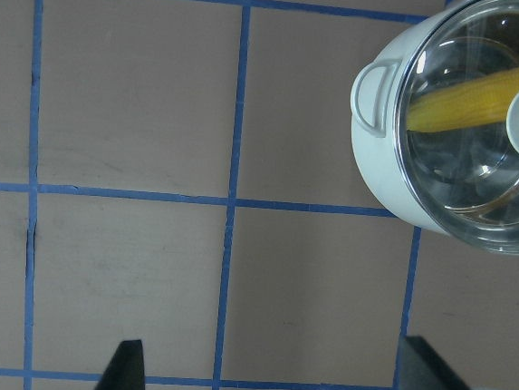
distance from fingertips to the corn? Say it as you would aloud.

thirty-nine centimetres

Tell me whether the lid is left or right of the end effector.

right

by how far is the lid above or below the gripper axis in the wrist cam image
Say it as you would aloud.

up eight centimetres

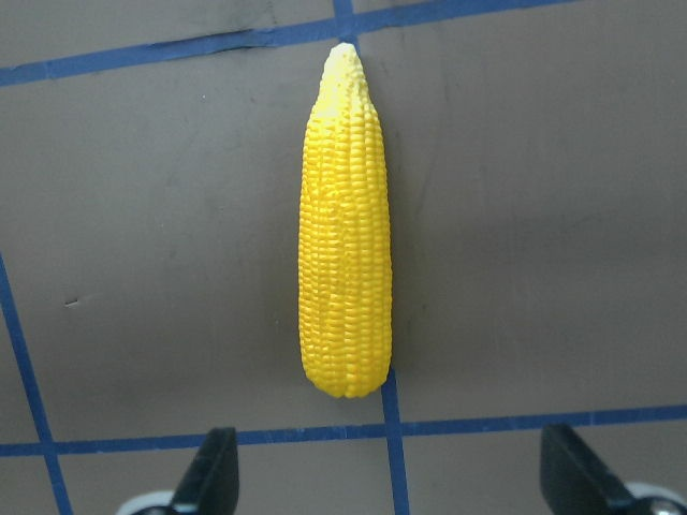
distance from fingertips to the corn? Say it as you would aloud.

eleven centimetres

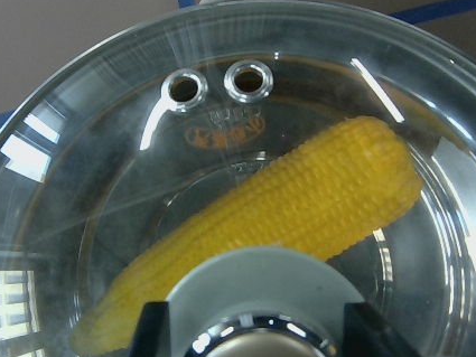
distance from fingertips to the corn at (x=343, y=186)? Say it as you would aloud.

eight centimetres

